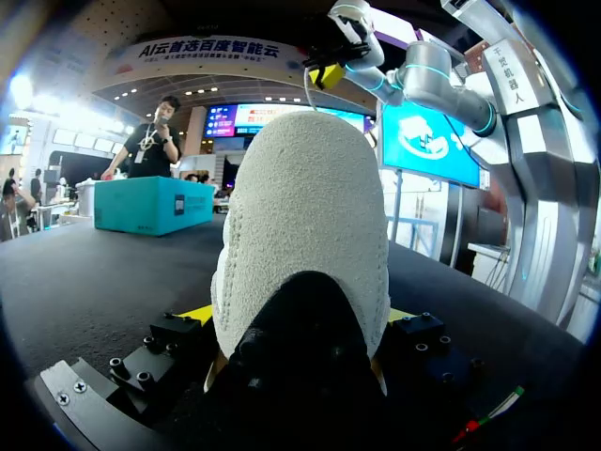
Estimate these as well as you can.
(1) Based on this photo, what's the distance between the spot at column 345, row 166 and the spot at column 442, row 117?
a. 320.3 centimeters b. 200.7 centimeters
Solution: b
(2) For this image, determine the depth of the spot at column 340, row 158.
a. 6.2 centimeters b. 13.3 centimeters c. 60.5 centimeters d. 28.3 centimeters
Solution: a
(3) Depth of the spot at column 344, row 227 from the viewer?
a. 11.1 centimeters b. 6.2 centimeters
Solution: b
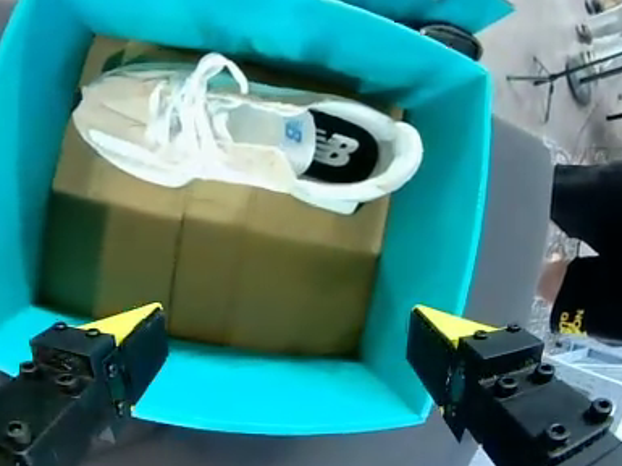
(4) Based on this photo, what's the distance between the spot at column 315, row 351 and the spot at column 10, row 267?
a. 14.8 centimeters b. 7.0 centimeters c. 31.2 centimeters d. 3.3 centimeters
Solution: c
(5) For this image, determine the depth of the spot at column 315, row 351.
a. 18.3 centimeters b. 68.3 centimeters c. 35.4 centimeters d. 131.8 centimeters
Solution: c
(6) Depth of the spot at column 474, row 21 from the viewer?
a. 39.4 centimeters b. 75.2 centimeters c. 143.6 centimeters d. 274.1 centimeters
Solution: b
